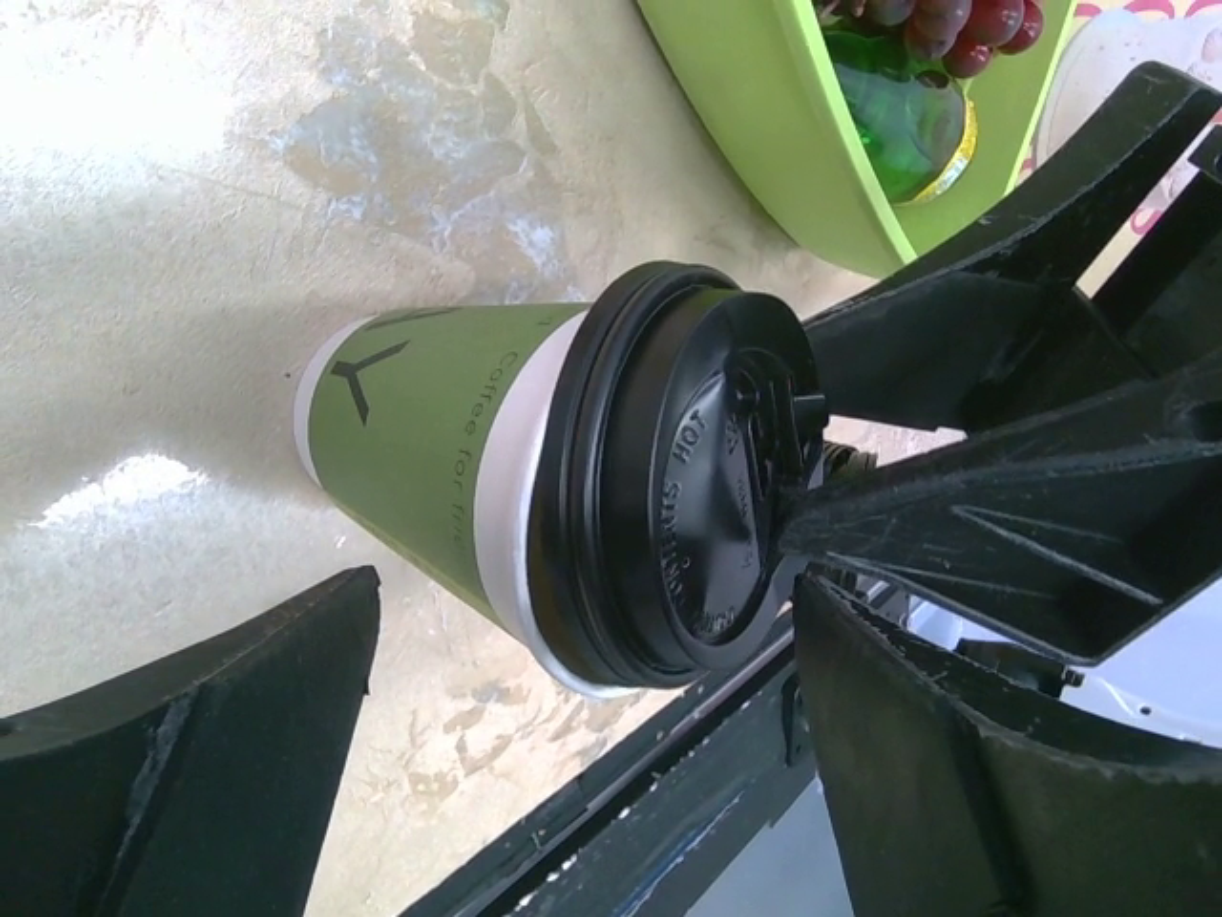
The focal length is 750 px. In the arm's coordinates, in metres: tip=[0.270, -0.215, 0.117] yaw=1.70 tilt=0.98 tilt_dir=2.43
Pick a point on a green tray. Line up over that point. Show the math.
Green tray: at (749, 58)
Spot straight below the gripper: (582, 587)
Offset right in the image ≈ 0.133 m
Offset up in the image ≈ 0.129 m
Image right, in the arm's axes = (cos(yaw), sin(yaw)) = (cos(1.70), sin(1.70)) = (-0.129, 0.992)
Image up, in the arm's axes = (-sin(yaw), cos(yaw)) = (-0.992, -0.129)
Move = offset right × image right + offset up × image up = 0.133 × (-0.129, 0.992) + 0.129 × (-0.992, -0.129) = (-0.145, 0.115) m
Goal = tip + move = (0.270, -0.215) + (-0.145, 0.115) = (0.125, -0.100) m
Length of the move = √((-0.145)² + 0.115²) = 0.185 m
Lined up already (within 0.02 m)? 0.185 ≥ 0.02, so no
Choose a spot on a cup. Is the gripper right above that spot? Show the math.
Cup: at (583, 467)
Spot straight below the gripper: (582, 587)
Offset right in the image ≈ -0.012 m
Offset up in the image ≈ 0.029 m
Image right, in the arm's axes = (cos(yaw), sin(yaw)) = (cos(1.70), sin(1.70)) = (-0.129, 0.992)
Image up, in the arm's axes = (-sin(yaw), cos(yaw)) = (-0.992, -0.129)
Move = offset right × image right + offset up × image up = -0.012 × (-0.129, 0.992) + 0.029 × (-0.992, -0.129) = (-0.027, -0.016) m
Goal = tip + move = (0.270, -0.215) + (-0.027, -0.016) = (0.243, -0.231) m
Length of the move = √((-0.027)² + (-0.016)²) = 0.031 m
Lined up (within 0.02 m)? 0.031 ≥ 0.02, so no
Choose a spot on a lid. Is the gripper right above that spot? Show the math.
Lid: at (684, 421)
Spot straight below the gripper: (582, 587)
Offset right in the image ≈ 0.005 m
Offset up in the image ≈ 0.036 m
Image right, in the arm's axes = (cos(yaw), sin(yaw)) = (cos(1.70), sin(1.70)) = (-0.129, 0.992)
Image up, in the arm's axes = (-sin(yaw), cos(yaw)) = (-0.992, -0.129)
Move = offset right × image right + offset up × image up = 0.005 × (-0.129, 0.992) + 0.036 × (-0.992, -0.129) = (-0.036, 0.000) m
Goal = tip + move = (0.270, -0.215) + (-0.036, 0.000) = (0.234, -0.215) m
Length of the move = √((-0.036)² + 0.000²) = 0.036 m
Lined up (within 0.02 m)? 0.036 ≥ 0.02, so no
